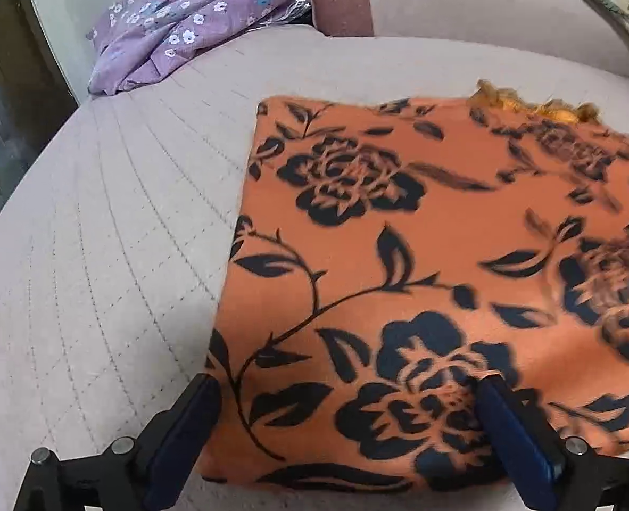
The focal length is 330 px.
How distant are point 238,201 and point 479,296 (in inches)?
6.34

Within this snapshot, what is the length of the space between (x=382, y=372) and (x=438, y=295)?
0.040 metres

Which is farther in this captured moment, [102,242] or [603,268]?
[102,242]

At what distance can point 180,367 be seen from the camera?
145 mm

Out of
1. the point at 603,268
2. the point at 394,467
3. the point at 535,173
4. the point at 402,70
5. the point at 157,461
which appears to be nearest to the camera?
the point at 157,461

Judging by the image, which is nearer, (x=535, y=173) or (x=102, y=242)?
(x=535, y=173)

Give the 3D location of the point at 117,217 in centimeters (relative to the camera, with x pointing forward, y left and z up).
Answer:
(23.6, 16.6, 3.5)

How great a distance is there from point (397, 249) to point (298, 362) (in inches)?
2.64

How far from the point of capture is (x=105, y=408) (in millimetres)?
135

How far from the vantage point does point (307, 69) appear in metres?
0.370

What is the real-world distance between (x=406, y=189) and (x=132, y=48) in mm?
589

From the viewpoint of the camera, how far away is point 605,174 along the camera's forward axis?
0.540 feet

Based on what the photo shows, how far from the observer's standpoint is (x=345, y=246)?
0.492 feet

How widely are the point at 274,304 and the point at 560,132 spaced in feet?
0.856

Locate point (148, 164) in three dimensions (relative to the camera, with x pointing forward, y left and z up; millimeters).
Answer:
(281, 163, 91)

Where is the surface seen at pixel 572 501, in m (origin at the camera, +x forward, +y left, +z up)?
(0.036, -0.052, -0.050)

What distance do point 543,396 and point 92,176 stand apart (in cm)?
42.9

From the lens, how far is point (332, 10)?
48.2cm

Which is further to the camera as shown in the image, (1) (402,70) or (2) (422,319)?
(1) (402,70)

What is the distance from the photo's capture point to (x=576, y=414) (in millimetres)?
86

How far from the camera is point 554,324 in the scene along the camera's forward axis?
10.9cm

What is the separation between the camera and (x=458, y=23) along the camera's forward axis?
17.11 inches

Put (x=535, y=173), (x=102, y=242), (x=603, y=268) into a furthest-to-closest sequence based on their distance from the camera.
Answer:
(x=102, y=242) > (x=535, y=173) > (x=603, y=268)
